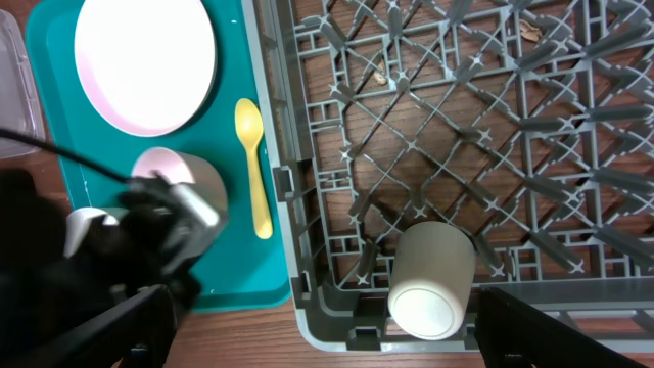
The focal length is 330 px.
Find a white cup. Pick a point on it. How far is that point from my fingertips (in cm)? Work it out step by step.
Where the fingertips would meet: at (323, 304), depth ~ 9.5 cm
White cup: at (432, 275), depth ~ 24.9 cm
Ahead = object depth - fingertip depth = 24.9 - 9.5 = 15.4 cm
Right of the fingertips ~ 8.2 cm
Down from the fingertips ~ 3.5 cm
Total distance = sqrt(ahead**2 + right**2 + down**2) = sqrt(15.4**2 + 8.2**2 + 3.5**2) = 17.8 cm
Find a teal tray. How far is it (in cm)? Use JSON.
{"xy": [239, 270], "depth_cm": 41.1}
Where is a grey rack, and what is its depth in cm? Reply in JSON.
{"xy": [570, 96], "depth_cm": 28.5}
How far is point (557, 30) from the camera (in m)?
0.269
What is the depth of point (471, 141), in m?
0.313
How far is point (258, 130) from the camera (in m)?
0.365
